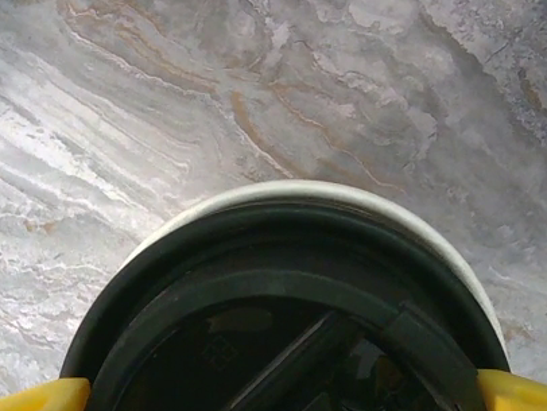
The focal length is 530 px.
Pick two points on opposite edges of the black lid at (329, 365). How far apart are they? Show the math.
Actual size ≈ 8.0 cm
Edges: (65, 365), (505, 365)
Size in pixels = 505 - 65 = 440 px
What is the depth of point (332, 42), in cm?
19.1
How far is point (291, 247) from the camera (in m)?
0.09
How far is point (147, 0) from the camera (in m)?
0.19
